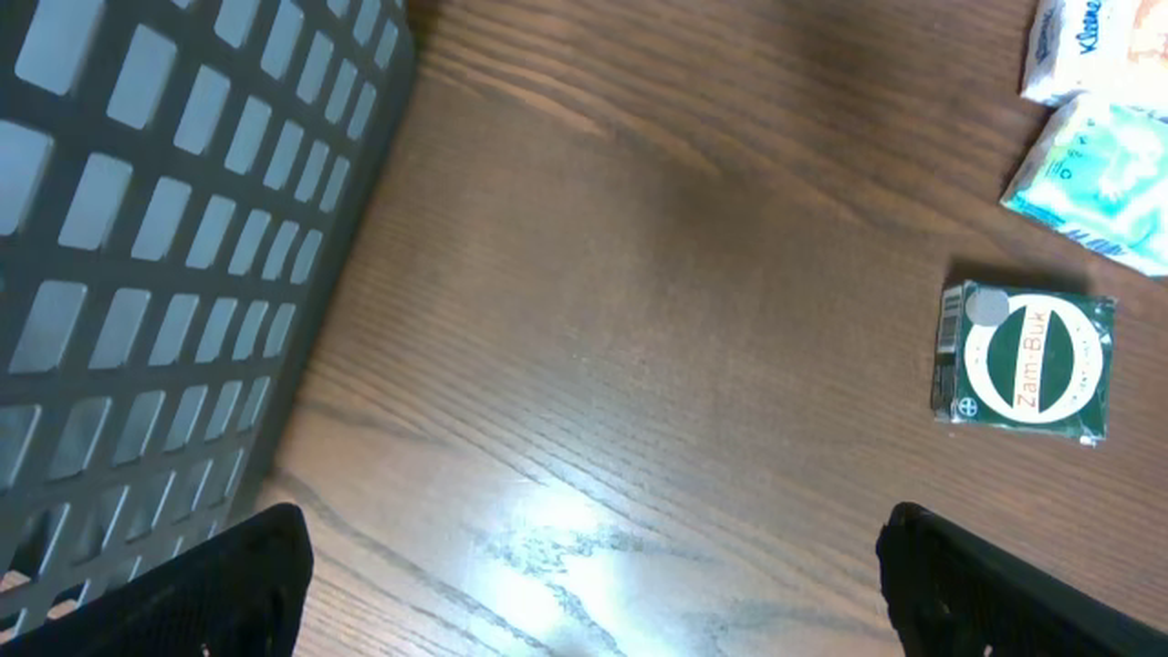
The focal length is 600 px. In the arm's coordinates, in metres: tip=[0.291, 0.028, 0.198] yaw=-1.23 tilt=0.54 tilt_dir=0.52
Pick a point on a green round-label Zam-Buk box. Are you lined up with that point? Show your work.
Green round-label Zam-Buk box: at (1024, 338)
Spot straight below the gripper: (628, 428)
Gap right in the picture ~ 0.174 m
Gap up in the picture ~ 0.044 m
Picture right, in the arm's axes = (cos(yaw), sin(yaw)) = (cos(-1.23), sin(-1.23)) = (0.334, -0.942)
Picture up, in the arm's axes = (-sin(yaw), cos(yaw)) = (0.942, 0.334)
Move = gap right * picture right + gap up * picture up = 0.174 * (0.334, -0.942) + 0.044 * (0.942, 0.334) = (0.100, -0.149) m
Target = tip + move = (0.291, 0.028) + (0.100, -0.149) = (0.391, -0.121) m
Length of the move = sqrt(0.100**2 + (-0.149)**2) = 0.179 m
Lined up (within 0.02 m)? 0.179 >= 0.02, so no
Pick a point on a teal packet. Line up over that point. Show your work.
Teal packet: at (1088, 185)
Spot straight below the gripper: (628, 428)
Gap right in the picture ~ 0.199 m
Gap up in the picture ~ 0.111 m
Picture right, in the arm's axes = (cos(yaw), sin(yaw)) = (cos(-1.23), sin(-1.23)) = (0.334, -0.942)
Picture up, in the arm's axes = (-sin(yaw), cos(yaw)) = (0.942, 0.334)
Move = gap right * picture right + gap up * picture up = 0.199 * (0.334, -0.942) + 0.111 * (0.942, 0.334) = (0.171, -0.150) m
Target = tip + move = (0.291, 0.028) + (0.171, -0.150) = (0.462, -0.122) m
Length of the move = sqrt(0.171**2 + (-0.150)**2) = 0.227 m
Lined up before moving (within 0.02 m)? 0.227 >= 0.02, so no
